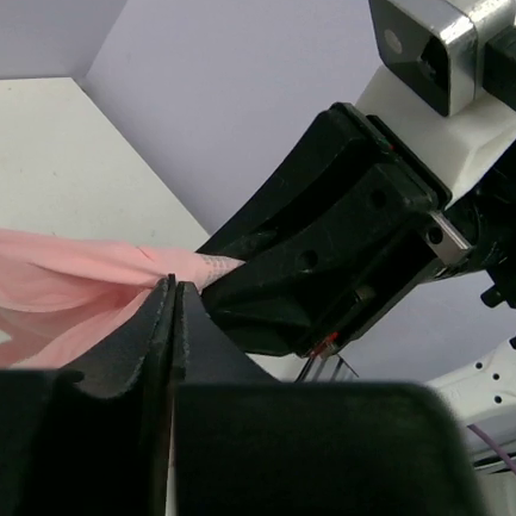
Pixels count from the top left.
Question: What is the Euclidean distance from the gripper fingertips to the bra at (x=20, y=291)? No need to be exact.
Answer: 0.06 metres

